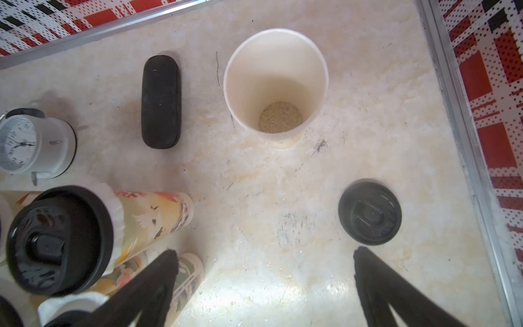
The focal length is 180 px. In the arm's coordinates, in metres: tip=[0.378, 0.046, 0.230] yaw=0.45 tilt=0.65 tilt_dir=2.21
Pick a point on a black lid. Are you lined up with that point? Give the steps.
Black lid: pixel (58, 249)
Where the gripper would land if it went straight down: (283, 217)
Error right in the image ≈ -0.176 m
Error up in the image ≈ -0.008 m
Image right, in the arm's axes = (cos(yaw), sin(yaw)) = (cos(0.45), sin(0.45)) = (0.900, 0.435)
Image up, in the arm's axes = (-sin(yaw), cos(yaw)) = (-0.435, 0.900)
Move = error right × image right + error up × image up = -0.176 × (0.900, 0.435) + (-0.008) × (-0.435, 0.900) = (-0.155, -0.084) m
Goal = tip + move = (0.378, 0.046) + (-0.155, -0.084) = (0.223, -0.038) m
Distance to move = √((-0.155)² + (-0.084)²) = 0.176 m
Lined up (within 0.02 m)? 0.176 ≥ 0.02, so no
